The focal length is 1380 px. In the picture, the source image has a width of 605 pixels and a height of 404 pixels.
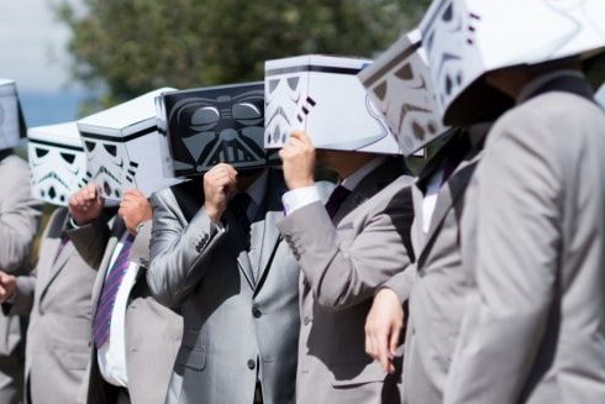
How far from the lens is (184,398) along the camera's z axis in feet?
16.6

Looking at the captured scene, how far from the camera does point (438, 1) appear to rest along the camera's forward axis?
3315mm

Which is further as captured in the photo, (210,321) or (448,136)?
(210,321)

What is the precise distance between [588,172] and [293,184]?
4.71 feet

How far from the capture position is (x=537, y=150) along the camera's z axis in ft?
9.62

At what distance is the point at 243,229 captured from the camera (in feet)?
16.9

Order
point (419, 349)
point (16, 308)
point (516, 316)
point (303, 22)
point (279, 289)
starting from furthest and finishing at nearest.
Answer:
1. point (303, 22)
2. point (16, 308)
3. point (279, 289)
4. point (419, 349)
5. point (516, 316)

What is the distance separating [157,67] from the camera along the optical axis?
94.2 ft

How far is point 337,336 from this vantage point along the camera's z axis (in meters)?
4.37

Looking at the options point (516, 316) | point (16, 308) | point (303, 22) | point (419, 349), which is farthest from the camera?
point (303, 22)

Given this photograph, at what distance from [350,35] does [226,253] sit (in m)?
22.1

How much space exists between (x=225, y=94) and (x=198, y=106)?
0.11m

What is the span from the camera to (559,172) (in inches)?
114

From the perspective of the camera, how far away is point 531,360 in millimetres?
2941

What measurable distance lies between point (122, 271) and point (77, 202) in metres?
0.47

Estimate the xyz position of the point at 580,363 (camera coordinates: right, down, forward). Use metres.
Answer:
(0.59, 0.34, 2.94)

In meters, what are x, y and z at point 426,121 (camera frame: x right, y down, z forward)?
(0.33, -0.22, 3.71)

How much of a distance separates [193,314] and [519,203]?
2.40 metres

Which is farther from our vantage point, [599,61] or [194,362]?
[194,362]

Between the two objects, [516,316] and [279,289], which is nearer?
[516,316]

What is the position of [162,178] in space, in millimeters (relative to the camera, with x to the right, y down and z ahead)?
(-571, -96, 5600)

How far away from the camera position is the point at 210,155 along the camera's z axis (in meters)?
4.96

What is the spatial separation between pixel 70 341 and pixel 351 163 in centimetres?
249
